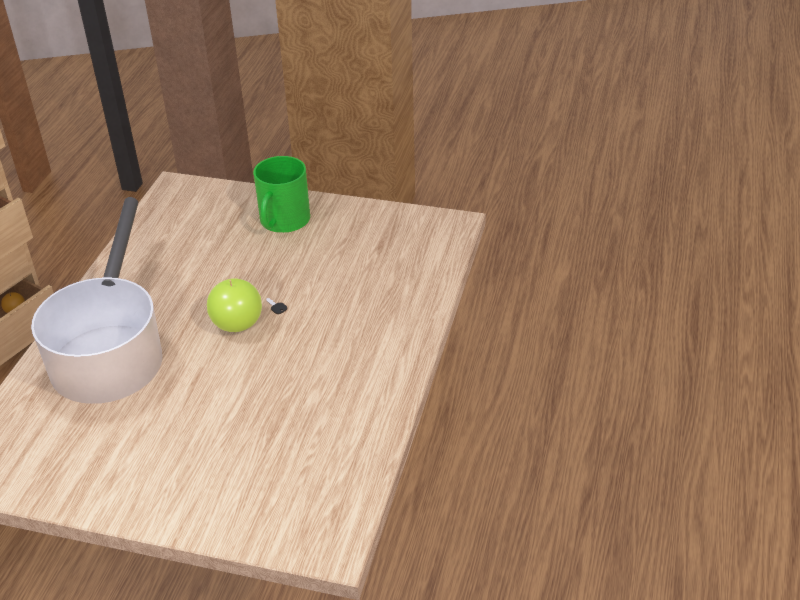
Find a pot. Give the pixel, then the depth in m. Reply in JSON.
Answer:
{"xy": [100, 328], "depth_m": 1.655}

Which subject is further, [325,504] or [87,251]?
[87,251]

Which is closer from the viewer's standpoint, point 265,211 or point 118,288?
point 118,288

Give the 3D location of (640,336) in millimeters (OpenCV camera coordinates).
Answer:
(655, 99, 2947)

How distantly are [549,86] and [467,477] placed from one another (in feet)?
6.223

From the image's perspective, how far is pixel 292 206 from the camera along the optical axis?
1806mm

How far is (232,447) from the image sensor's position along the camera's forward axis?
146.8 cm

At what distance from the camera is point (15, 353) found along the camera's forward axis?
2.934 m

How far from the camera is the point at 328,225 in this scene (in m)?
1.848

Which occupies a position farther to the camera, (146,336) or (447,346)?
(447,346)

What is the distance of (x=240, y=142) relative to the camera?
3.372 meters

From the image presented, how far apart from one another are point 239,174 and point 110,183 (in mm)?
487

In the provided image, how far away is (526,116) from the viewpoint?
3835 mm

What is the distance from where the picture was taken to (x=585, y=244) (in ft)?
10.707

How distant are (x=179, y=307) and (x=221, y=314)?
0.411 feet

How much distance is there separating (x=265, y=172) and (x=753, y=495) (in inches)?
56.02

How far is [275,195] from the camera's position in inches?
70.32

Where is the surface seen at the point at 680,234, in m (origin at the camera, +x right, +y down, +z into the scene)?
(0.853, -0.199, 3.289)
